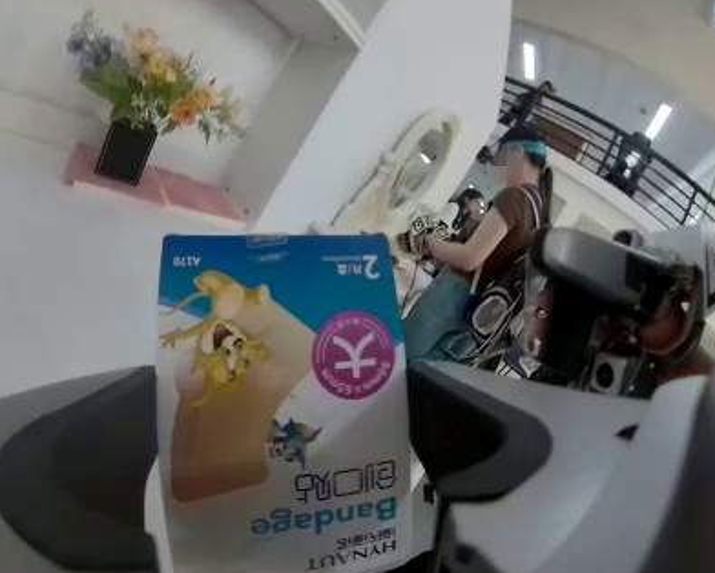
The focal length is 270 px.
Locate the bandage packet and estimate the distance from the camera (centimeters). x=279, y=407, 9 centimeters
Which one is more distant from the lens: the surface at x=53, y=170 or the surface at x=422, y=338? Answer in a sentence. The surface at x=422, y=338, it's more distant.
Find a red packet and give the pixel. This photo doesn't show any red packet.
